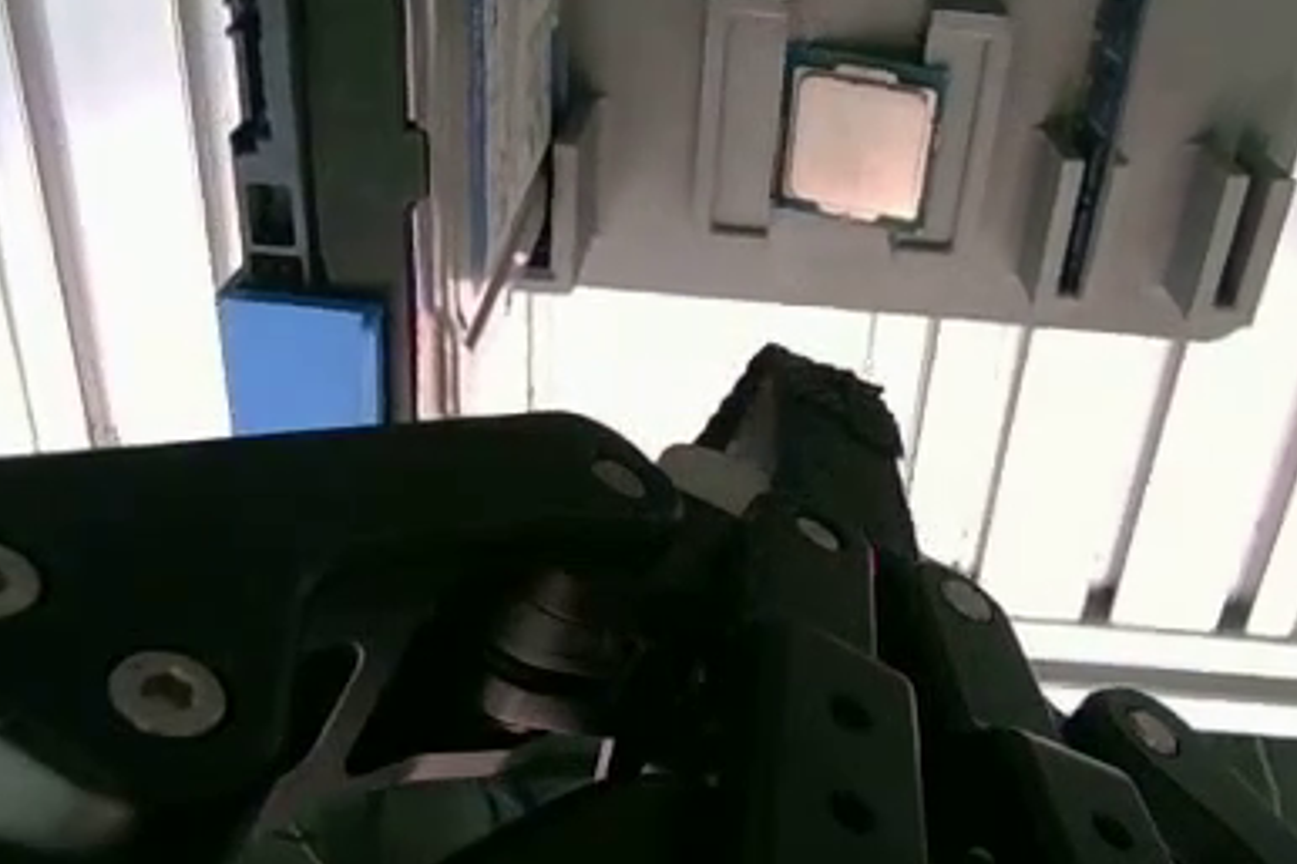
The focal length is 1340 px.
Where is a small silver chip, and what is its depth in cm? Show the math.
Pixel: (855, 126)
Edge pixels: (853, 216), (866, 69)
Size in pixels = √((866 - 853)² + (216 - 69)²) = 148 px
Real size ≈ 3.2 cm
Depth = focal length × real size / size in pixels = 1340 × 3.2 / 148 = 29.0 cm
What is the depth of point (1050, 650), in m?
0.391
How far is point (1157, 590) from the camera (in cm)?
38.0
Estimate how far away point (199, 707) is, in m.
0.072
